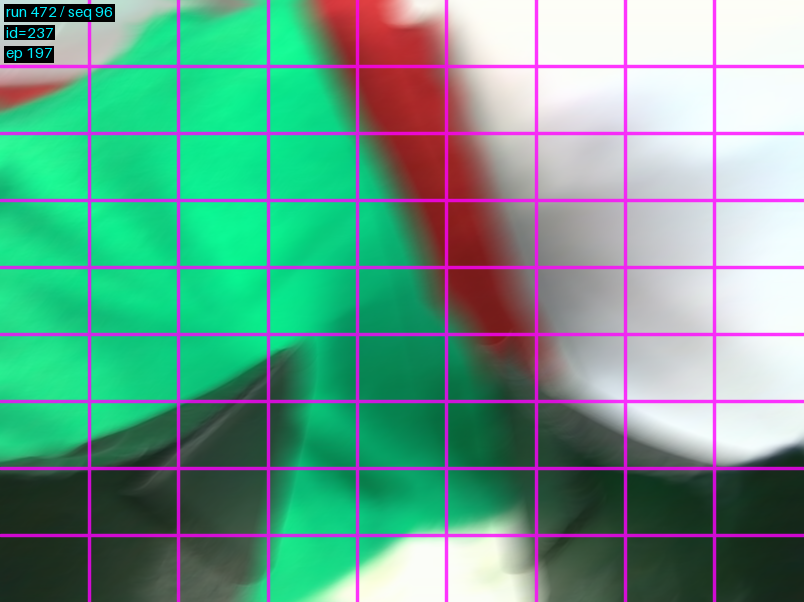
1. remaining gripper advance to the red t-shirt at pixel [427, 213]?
That'd be 86 mm.
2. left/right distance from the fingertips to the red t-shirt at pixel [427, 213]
12 mm to the right, approximately.
